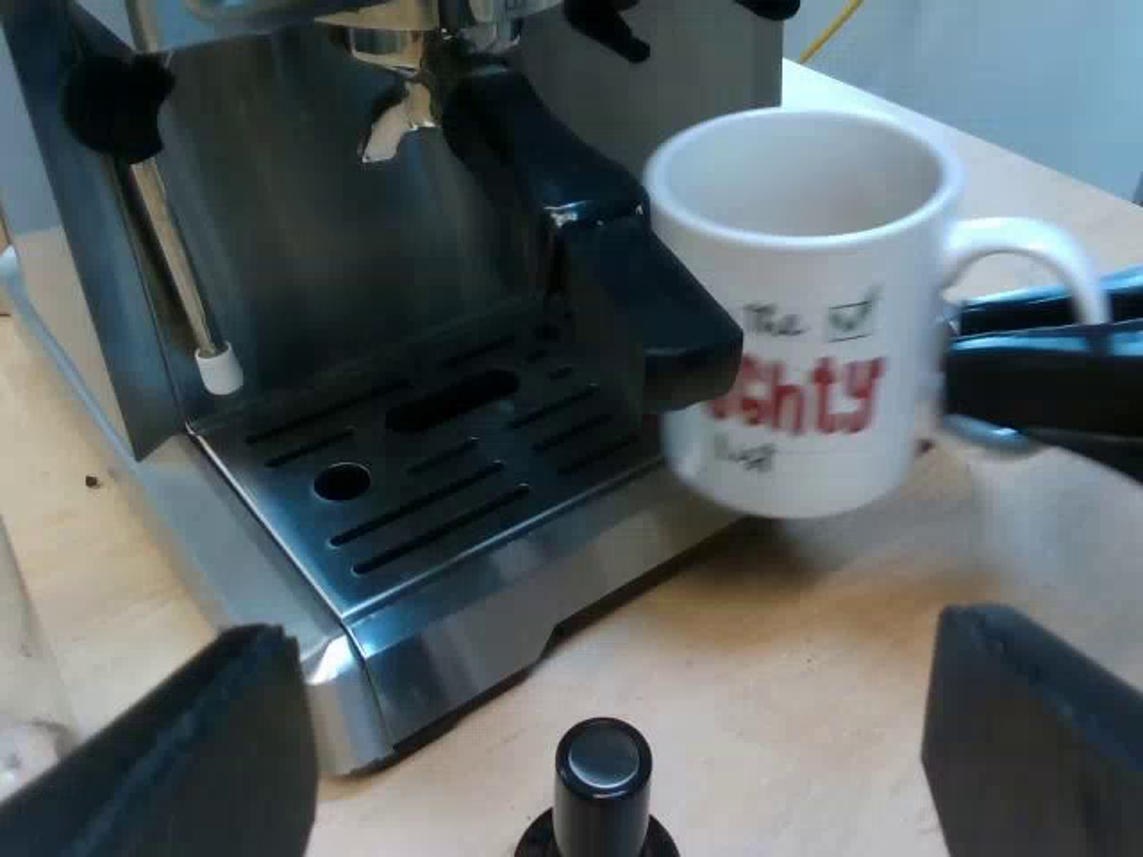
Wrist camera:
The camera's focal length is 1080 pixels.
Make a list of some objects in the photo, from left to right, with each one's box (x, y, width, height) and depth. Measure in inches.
- silver espresso machine: [0, 0, 797, 773]; 16.1 in
- black portafilter: [430, 39, 313, 375]; 8.7 in
- black portafilter: [516, 718, 163, 139]; 10.4 in

